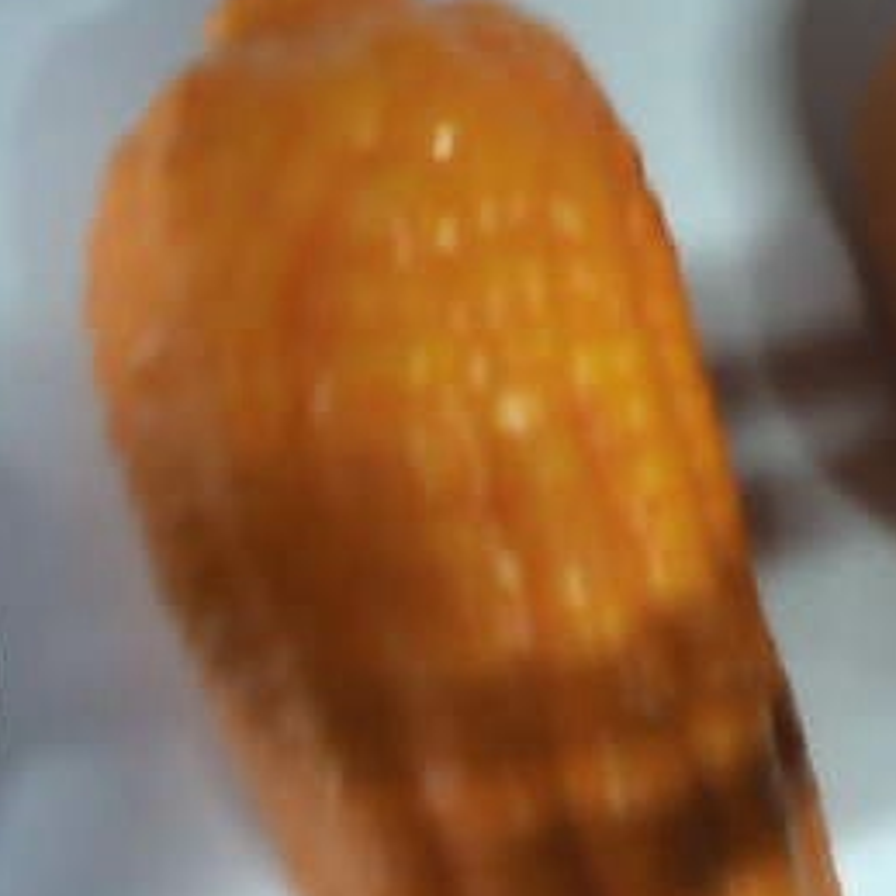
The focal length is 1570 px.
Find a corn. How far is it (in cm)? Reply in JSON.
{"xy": [399, 371], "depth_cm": 10.9}
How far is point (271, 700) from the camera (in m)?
0.116
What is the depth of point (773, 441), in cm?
17.6
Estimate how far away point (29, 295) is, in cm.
16.3
